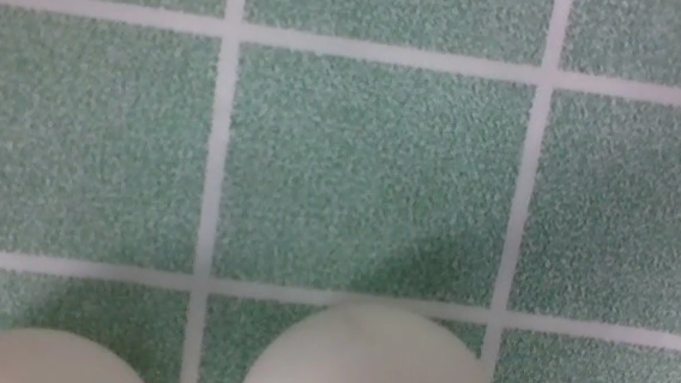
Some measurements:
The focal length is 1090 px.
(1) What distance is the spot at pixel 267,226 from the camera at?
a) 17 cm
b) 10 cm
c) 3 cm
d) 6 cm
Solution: a) 17 cm
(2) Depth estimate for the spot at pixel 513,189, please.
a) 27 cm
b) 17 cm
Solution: b) 17 cm
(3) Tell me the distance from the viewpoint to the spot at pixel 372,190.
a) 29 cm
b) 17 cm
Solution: b) 17 cm
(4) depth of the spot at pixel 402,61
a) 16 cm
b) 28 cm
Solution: a) 16 cm
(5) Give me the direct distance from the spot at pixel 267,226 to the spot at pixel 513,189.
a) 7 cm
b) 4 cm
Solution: b) 4 cm
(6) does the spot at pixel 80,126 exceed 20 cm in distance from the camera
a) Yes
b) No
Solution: b) No
